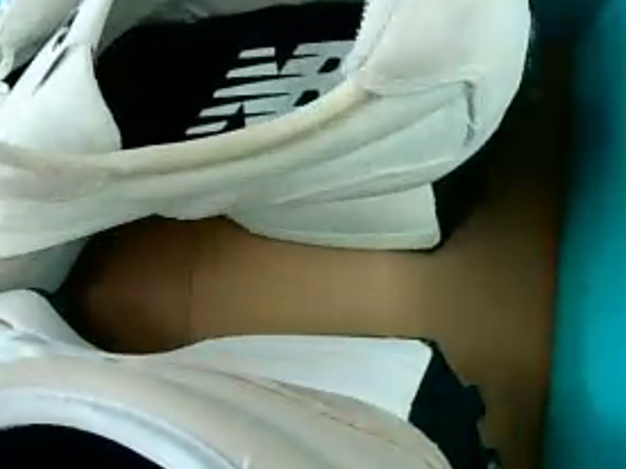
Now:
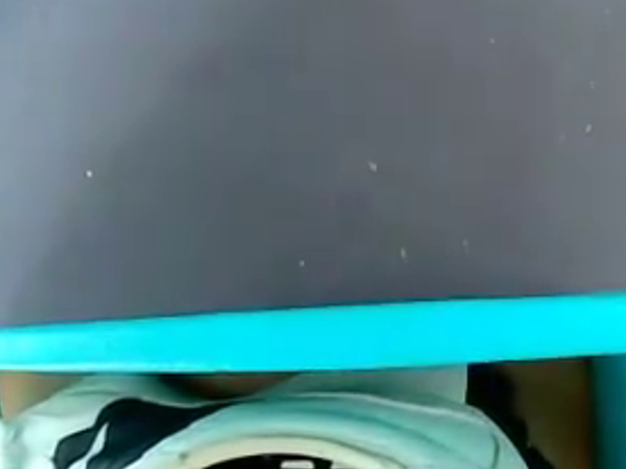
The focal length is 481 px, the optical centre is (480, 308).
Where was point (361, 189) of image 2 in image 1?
out of view
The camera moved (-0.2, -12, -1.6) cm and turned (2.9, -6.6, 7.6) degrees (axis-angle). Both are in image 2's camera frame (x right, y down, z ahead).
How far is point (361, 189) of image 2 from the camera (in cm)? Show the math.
In image 1: out of view, so can't triangulate
Depth ≈ 20.2 cm
